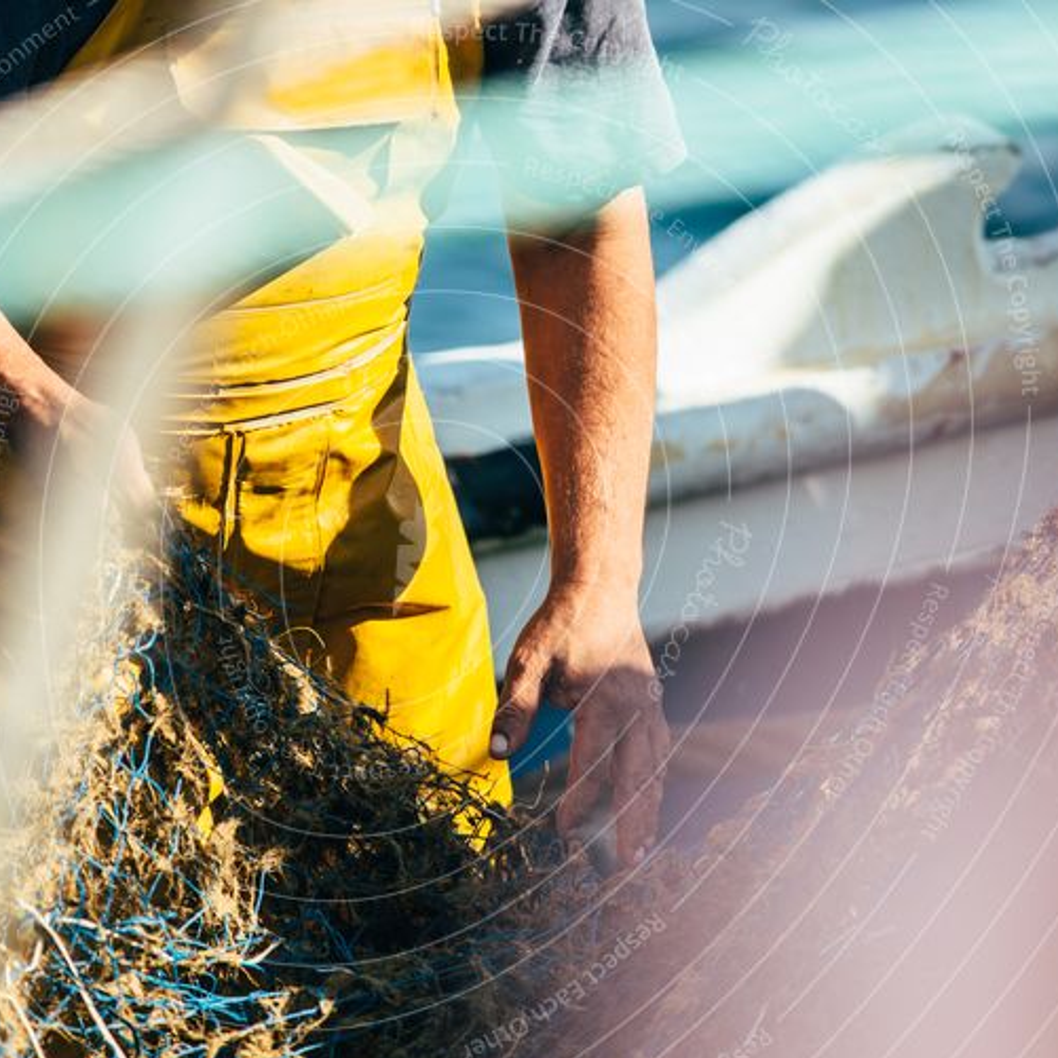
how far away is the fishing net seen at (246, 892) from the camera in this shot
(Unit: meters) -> About 2.09 metres
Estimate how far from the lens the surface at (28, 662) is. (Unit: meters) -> About 2.12 metres
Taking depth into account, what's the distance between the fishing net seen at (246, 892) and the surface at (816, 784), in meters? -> About 0.45 metres
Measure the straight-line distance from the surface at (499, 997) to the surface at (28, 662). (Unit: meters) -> About 0.42 metres
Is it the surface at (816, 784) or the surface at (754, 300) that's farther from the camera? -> The surface at (754, 300)
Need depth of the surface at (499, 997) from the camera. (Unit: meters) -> About 2.11 metres
